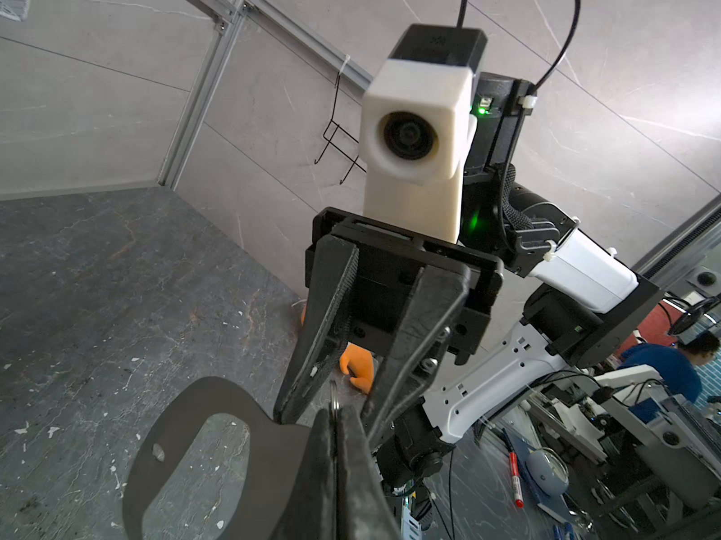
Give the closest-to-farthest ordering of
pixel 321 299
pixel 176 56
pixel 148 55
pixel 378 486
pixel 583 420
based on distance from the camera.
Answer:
pixel 378 486, pixel 321 299, pixel 148 55, pixel 176 56, pixel 583 420

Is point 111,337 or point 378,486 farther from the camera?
point 111,337

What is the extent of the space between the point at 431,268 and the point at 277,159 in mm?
704

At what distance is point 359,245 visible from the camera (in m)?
0.149

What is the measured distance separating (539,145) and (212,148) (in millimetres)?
773

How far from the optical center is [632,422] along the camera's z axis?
715 millimetres

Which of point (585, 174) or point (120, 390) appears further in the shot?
point (585, 174)

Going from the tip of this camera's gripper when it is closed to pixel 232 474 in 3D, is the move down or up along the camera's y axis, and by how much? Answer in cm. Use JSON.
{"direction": "down", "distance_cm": 19.9}

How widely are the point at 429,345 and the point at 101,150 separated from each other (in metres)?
0.764

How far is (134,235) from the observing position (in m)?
0.564

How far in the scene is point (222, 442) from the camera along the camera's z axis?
40.6 centimetres

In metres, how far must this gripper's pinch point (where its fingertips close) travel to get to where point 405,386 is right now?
0.058

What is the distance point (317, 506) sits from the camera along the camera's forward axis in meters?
0.064

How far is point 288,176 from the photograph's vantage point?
75.3 centimetres

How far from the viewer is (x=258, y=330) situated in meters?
0.594

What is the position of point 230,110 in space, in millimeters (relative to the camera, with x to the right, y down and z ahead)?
(-332, -380, 725)

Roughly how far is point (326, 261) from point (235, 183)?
75.2 centimetres

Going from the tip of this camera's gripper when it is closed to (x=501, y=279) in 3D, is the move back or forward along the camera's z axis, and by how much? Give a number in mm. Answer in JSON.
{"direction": "forward", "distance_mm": 53}

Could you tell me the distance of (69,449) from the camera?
30.2cm

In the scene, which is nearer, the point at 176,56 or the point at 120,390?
the point at 120,390

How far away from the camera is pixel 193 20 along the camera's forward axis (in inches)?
22.94

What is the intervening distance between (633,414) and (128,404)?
94.8 centimetres

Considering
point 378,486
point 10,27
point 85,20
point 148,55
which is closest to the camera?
point 378,486

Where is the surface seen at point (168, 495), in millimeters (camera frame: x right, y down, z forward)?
(-215, 234, 331)

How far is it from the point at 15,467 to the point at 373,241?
40.0cm

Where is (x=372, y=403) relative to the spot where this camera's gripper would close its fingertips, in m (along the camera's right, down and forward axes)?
(0.012, -0.003, 0.012)

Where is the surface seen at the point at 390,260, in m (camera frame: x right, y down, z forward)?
(0.014, -0.005, 0.148)
